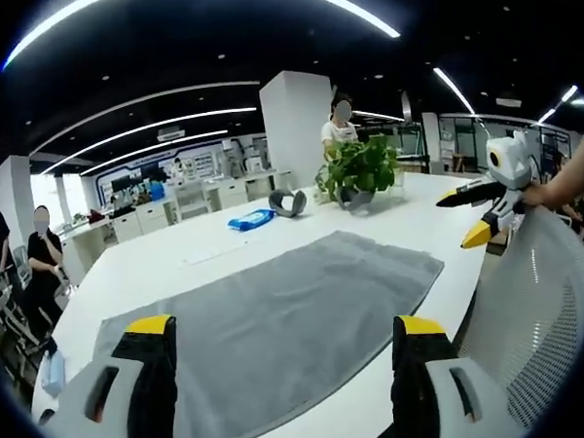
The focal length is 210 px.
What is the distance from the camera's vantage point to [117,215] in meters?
2.020

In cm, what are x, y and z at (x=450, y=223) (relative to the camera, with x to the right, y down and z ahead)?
(51.9, 1.0, 53.0)

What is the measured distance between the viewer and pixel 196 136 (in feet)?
17.985

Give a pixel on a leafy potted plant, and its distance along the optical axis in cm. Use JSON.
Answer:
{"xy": [356, 168], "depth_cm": 77.4}

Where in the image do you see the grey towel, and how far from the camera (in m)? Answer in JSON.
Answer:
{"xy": [280, 324], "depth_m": 0.290}

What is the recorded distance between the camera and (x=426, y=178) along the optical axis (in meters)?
1.311

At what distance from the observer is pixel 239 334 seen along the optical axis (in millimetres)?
277

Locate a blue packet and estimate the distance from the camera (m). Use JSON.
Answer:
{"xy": [249, 219], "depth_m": 0.792}

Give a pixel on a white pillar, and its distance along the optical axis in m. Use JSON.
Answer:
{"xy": [295, 120], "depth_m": 3.268}

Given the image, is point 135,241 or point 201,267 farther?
point 135,241

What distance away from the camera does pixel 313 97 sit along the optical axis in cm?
333.8

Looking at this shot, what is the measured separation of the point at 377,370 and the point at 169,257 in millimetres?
663

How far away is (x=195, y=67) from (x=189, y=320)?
142.61 inches

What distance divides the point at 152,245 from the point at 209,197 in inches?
82.84

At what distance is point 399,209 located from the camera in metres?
0.726

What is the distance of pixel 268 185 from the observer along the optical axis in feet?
13.718

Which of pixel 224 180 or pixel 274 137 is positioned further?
pixel 274 137

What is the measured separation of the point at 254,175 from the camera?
127.89 inches

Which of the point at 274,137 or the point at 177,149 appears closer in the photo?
the point at 274,137

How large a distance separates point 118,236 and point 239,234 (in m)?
2.418

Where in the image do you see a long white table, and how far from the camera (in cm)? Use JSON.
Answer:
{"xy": [232, 256], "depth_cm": 55.7}

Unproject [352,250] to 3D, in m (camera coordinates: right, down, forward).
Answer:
(0.149, 0.077, 0.488)
